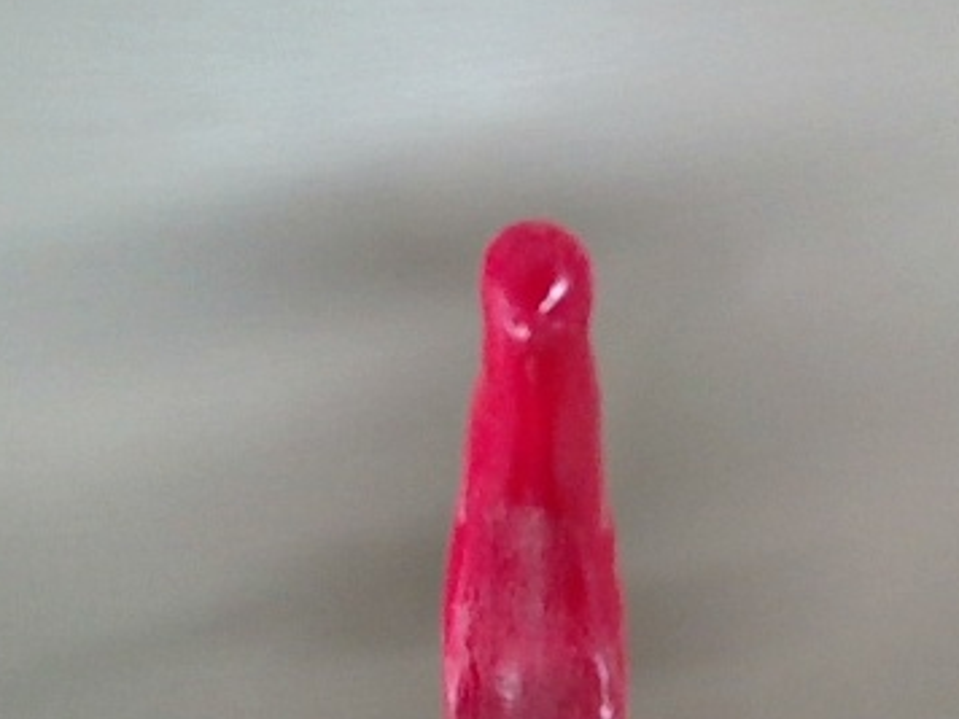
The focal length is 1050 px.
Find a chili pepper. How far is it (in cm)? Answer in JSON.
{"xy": [529, 609], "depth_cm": 13.6}
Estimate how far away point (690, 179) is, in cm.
24.2
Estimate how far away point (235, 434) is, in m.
0.242
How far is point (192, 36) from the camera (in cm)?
21.9
